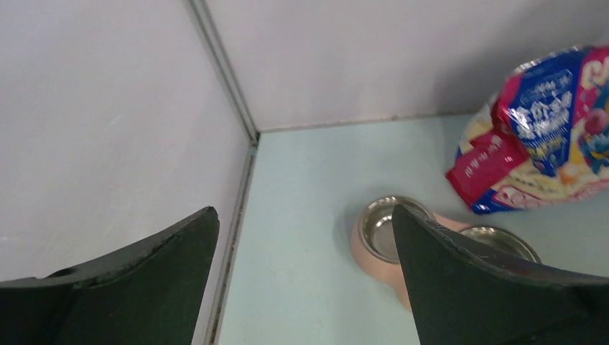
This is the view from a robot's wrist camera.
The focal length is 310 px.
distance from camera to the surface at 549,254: 50.5 centimetres.
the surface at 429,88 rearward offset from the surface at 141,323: 63.8 centimetres.
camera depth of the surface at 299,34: 63.8 centimetres.
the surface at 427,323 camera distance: 10.4 centimetres.
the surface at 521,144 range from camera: 46.2 centimetres.
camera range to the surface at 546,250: 51.0 centimetres.
